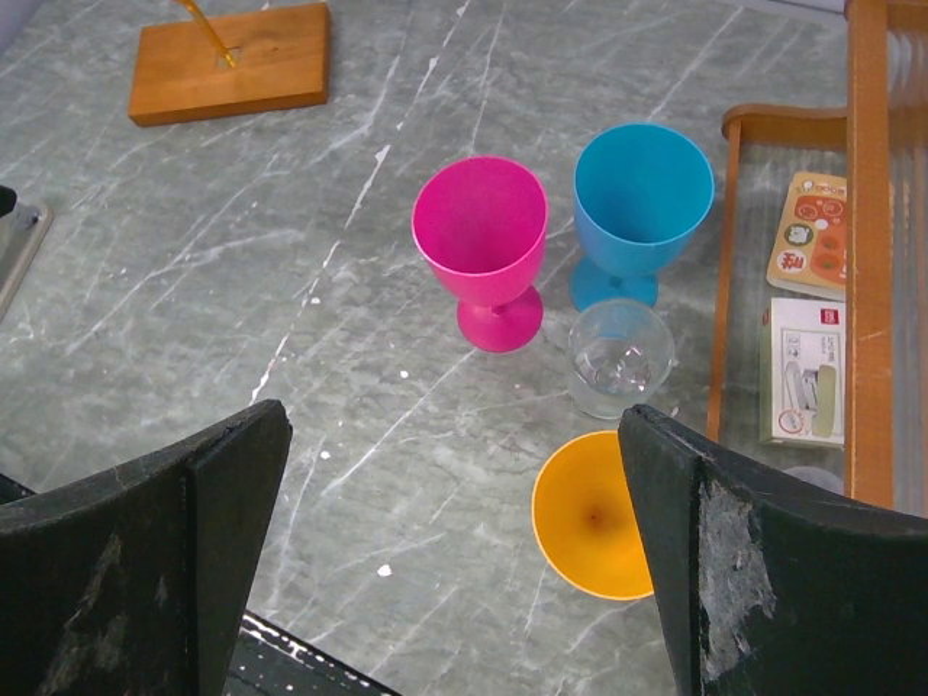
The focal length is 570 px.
Prompt: Sideways move to line up with the magenta plastic goblet at (480, 232), please. Report lengths in centimetres.
Response: right 0.6

Prompt: Tell me the sideways distance I'd have to cover to line up with the blue plastic goblet at (643, 189). Report lengths in centimetres.
Response: right 12.0

Prompt: Checking alignment with the orange plastic goblet at (592, 534): does the arm go left or right?
Response: right

